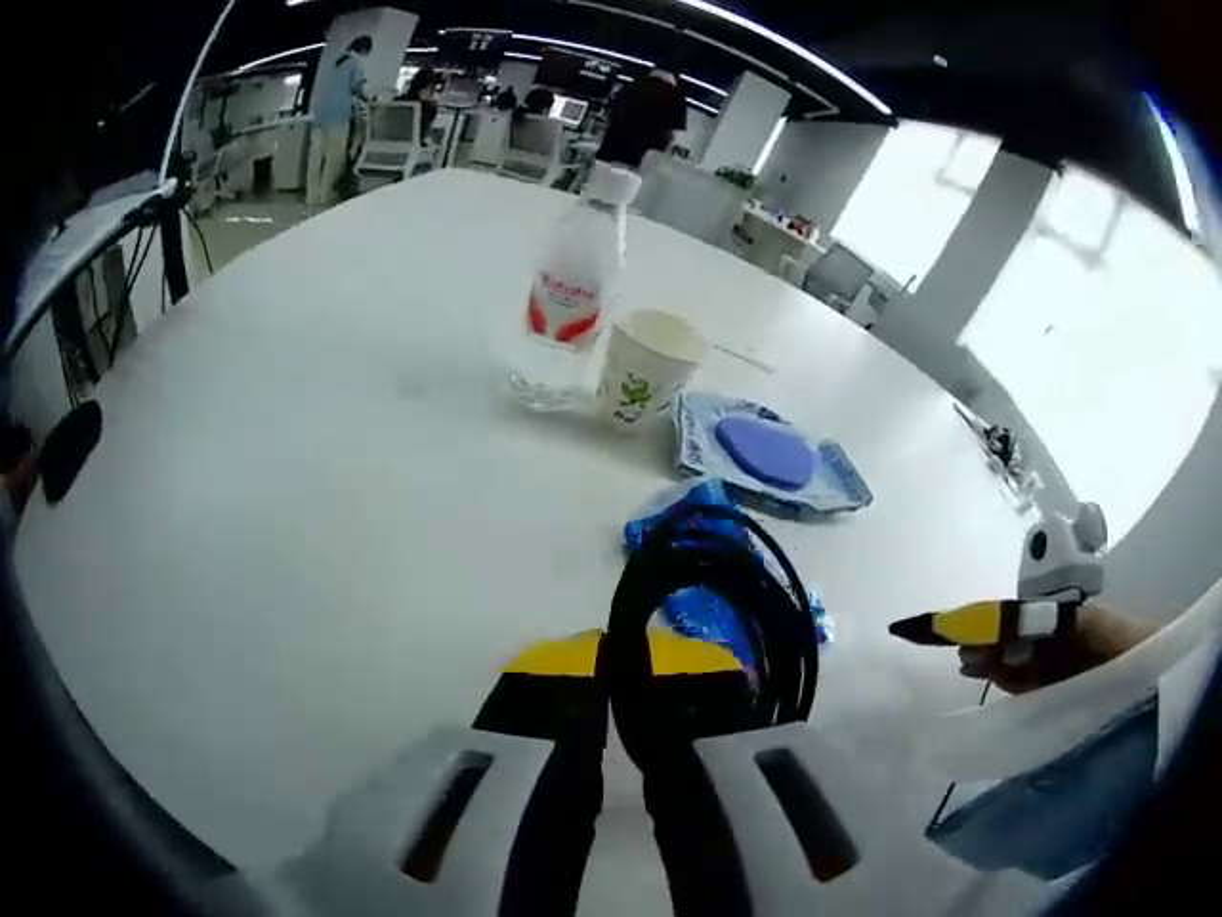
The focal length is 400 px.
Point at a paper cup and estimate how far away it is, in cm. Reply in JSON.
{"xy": [655, 352], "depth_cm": 25.6}
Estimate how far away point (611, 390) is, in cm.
29.3
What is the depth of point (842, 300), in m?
2.398
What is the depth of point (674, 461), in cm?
31.7
